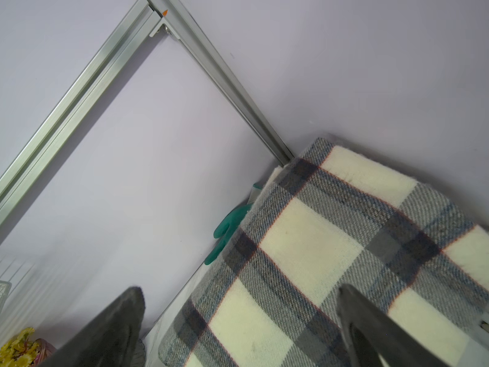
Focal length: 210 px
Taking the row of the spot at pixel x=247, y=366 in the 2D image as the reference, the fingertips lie above it.
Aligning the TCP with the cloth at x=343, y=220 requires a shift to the right.
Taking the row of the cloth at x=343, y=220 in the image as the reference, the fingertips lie below it.
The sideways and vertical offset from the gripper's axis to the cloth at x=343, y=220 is 12 cm to the right and 5 cm down.
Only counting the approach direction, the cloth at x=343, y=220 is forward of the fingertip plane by 13 cm.
